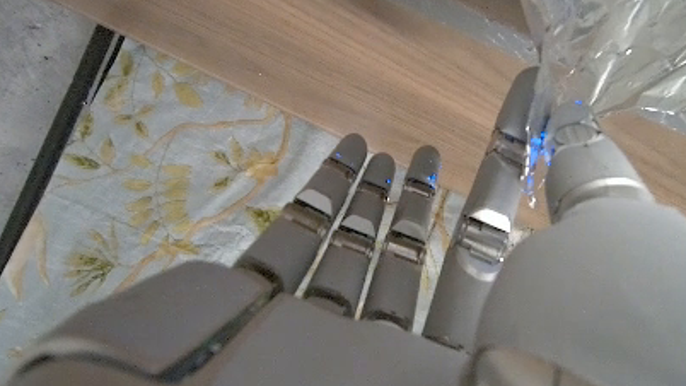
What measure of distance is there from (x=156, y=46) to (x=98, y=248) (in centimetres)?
22.3

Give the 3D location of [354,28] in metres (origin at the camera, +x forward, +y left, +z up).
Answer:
(0.267, -0.010, 0.101)

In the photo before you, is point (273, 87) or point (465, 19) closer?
point (465, 19)

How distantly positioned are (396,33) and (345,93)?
115 mm

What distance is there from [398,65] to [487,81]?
67mm

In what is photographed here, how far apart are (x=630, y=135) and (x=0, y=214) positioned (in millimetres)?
763

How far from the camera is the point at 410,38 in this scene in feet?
0.803

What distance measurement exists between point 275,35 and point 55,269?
37.0 centimetres

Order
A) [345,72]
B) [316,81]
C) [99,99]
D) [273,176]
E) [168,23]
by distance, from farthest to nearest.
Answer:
[99,99] > [273,176] > [168,23] > [316,81] > [345,72]

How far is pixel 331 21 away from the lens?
10.78 inches

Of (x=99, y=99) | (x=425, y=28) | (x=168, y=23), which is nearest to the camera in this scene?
(x=425, y=28)

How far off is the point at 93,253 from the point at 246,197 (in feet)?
0.595

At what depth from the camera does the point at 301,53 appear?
1.107ft

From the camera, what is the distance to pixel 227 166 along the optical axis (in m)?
0.492

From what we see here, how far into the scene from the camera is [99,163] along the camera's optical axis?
20.30 inches

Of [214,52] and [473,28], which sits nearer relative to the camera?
[473,28]

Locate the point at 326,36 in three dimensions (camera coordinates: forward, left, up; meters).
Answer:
(0.294, 0.008, 0.104)

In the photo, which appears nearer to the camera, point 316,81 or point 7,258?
point 316,81

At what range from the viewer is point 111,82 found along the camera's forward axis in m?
0.532

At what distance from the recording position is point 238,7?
1.059 ft

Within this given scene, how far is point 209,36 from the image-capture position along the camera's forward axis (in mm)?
399

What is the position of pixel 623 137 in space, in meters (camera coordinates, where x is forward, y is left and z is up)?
(0.213, -0.176, 0.033)

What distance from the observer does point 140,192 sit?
50.2cm
